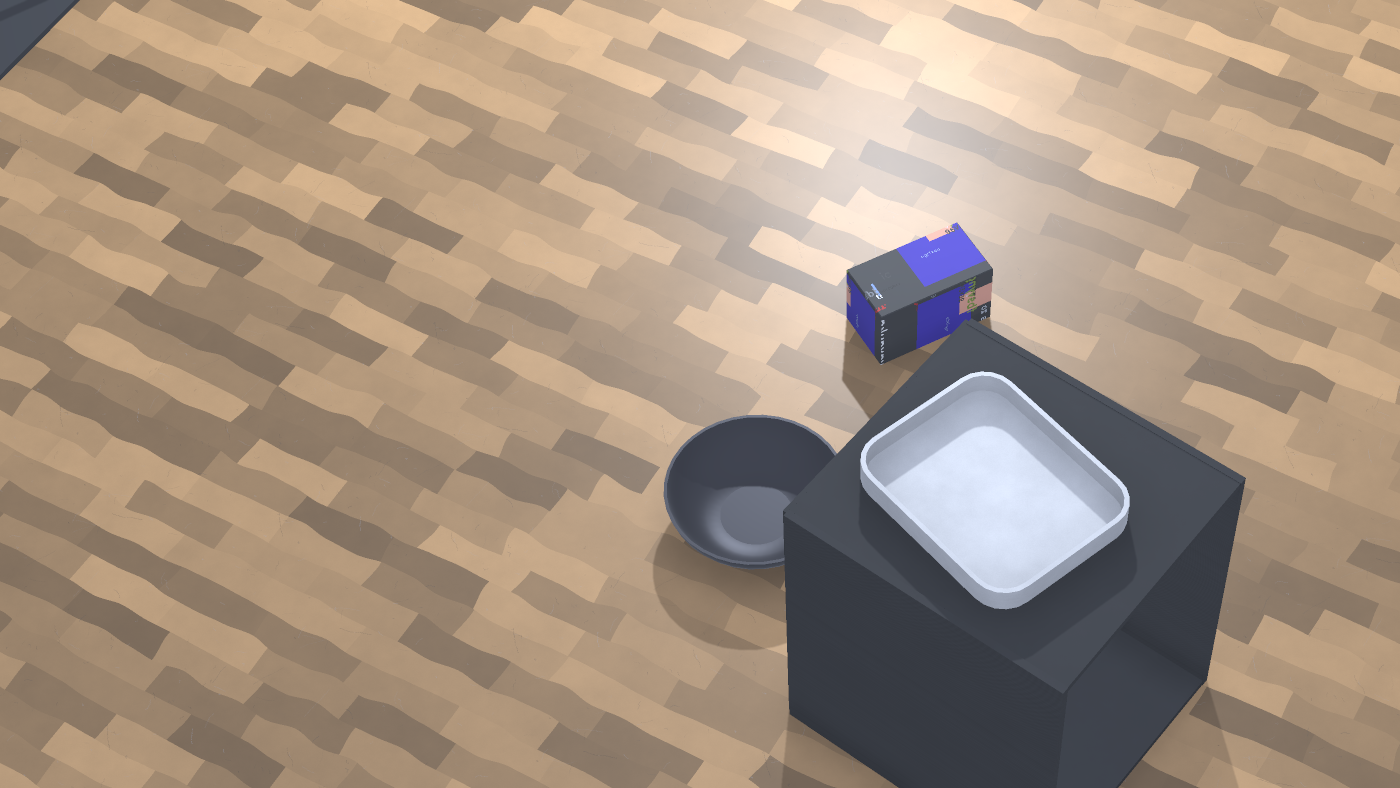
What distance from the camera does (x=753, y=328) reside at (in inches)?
108.90

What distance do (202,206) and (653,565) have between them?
65.3 cm

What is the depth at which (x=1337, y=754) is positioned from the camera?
245.1 cm

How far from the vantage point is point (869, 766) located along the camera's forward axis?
2.460 m

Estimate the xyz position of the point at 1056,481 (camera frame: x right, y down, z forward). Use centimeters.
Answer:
(28.6, 7.0, 226.0)

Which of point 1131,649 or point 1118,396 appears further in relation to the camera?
point 1118,396

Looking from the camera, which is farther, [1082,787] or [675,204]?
[675,204]

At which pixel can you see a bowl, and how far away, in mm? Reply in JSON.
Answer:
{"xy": [742, 486], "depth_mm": 2646}

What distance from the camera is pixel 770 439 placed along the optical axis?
265.2cm

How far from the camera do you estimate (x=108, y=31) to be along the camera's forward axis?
3053mm

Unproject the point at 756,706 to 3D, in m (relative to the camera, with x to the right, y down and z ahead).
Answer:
(0.050, 0.278, 2.505)

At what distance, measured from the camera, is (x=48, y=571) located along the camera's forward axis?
8.611 feet

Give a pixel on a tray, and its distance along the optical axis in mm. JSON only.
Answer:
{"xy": [994, 489], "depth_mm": 2258}

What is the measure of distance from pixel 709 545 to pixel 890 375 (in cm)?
26.8

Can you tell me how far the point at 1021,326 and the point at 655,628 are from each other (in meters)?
0.491

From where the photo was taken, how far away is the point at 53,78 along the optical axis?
301.3cm

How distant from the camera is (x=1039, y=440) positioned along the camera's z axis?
2.286 metres

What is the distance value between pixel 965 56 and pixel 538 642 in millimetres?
836

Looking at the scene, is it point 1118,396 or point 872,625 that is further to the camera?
point 1118,396
